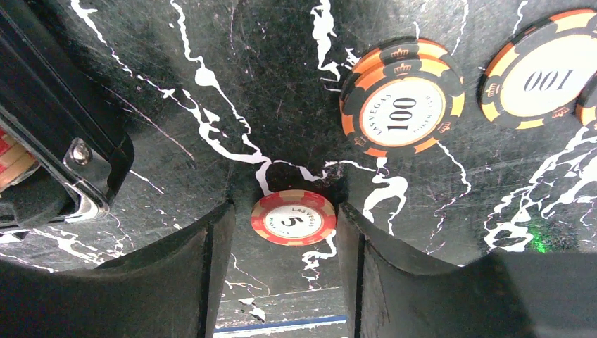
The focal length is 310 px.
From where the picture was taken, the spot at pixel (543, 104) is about 10.3 centimeters away.
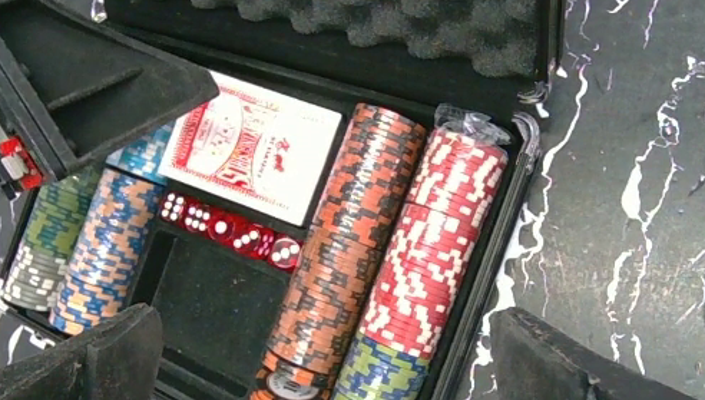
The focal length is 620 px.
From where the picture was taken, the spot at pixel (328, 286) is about 30.4 centimeters away.
